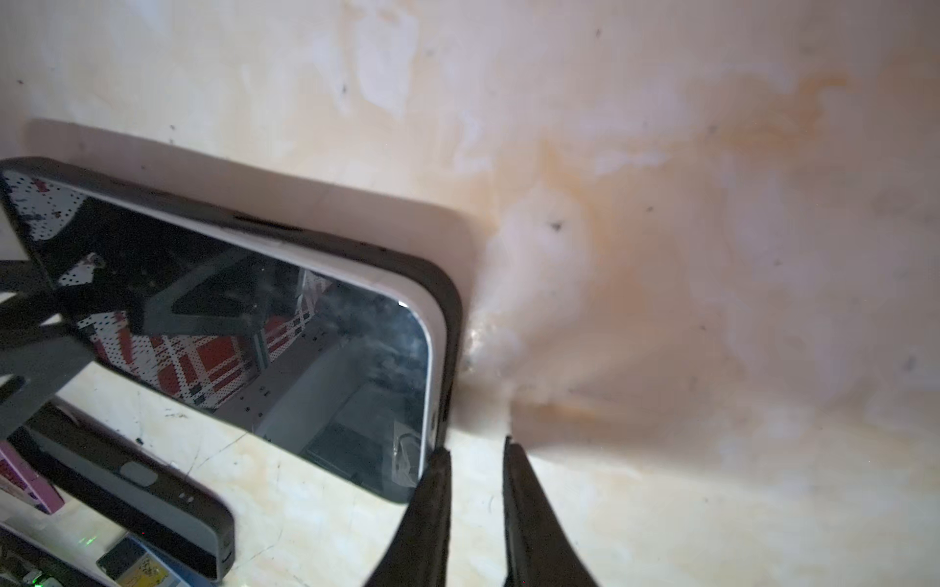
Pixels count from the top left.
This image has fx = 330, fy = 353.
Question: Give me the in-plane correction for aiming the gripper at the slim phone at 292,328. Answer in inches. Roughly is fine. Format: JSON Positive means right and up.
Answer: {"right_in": -2, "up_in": 2}

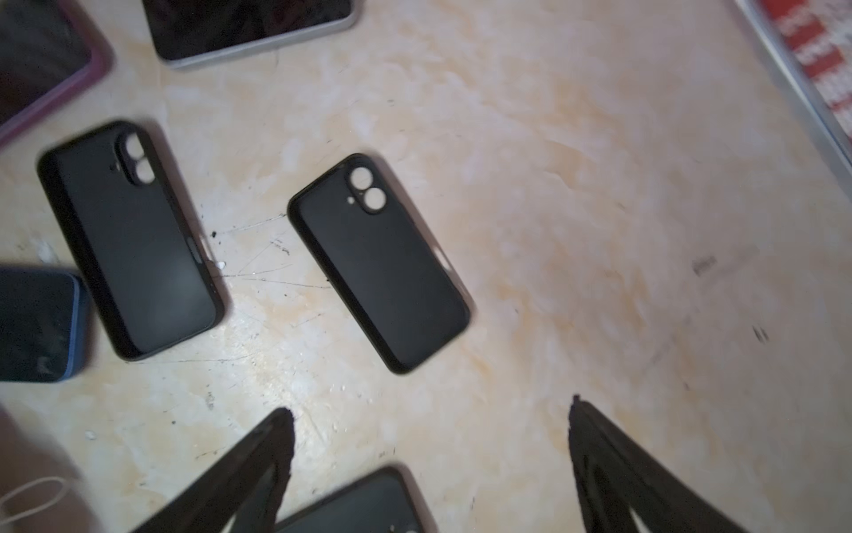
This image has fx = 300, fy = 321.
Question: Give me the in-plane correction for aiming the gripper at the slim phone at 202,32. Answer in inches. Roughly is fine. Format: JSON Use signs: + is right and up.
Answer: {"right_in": -7, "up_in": 5}

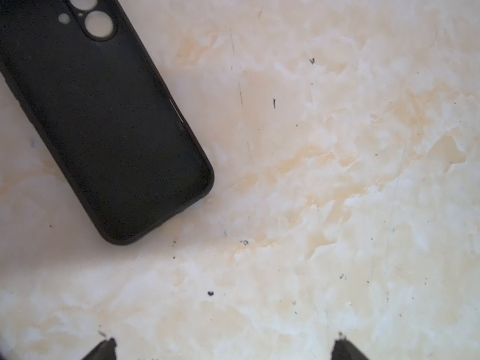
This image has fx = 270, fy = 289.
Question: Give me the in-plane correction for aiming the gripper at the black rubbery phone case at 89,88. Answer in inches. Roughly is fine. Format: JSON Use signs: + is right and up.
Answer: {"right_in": -3, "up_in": 3}

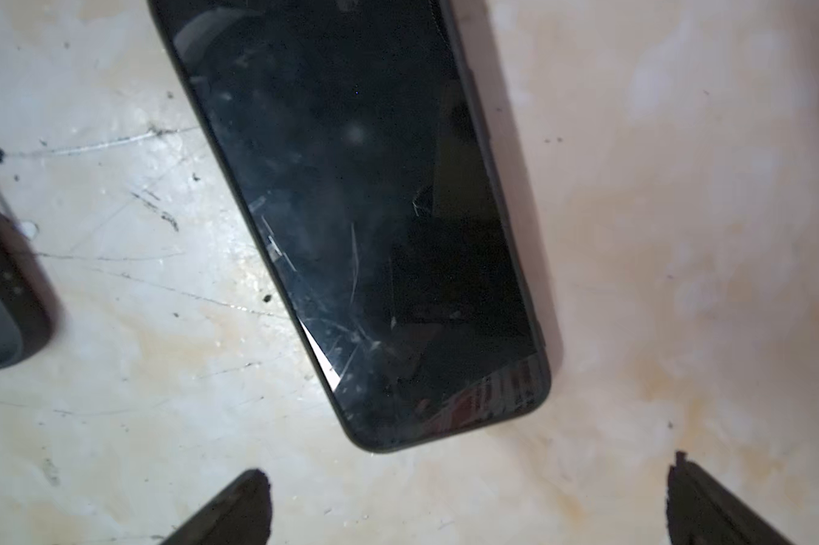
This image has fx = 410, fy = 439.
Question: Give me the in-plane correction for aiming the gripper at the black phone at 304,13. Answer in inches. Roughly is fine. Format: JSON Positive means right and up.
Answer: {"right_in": -2, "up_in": 4}

